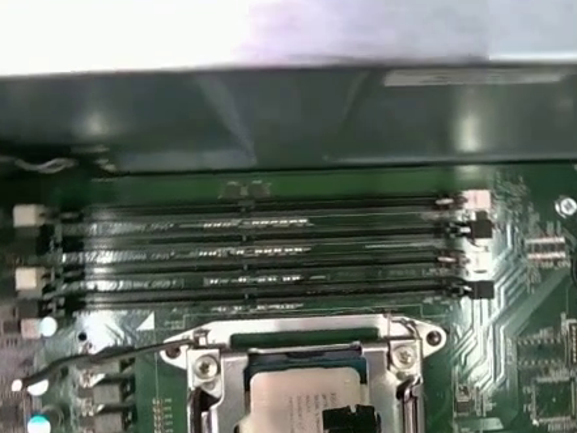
Question: Tell me how far into the scene the cpu sits, measured from the camera. A rough figure will do.
Answer: ~18 centimeters

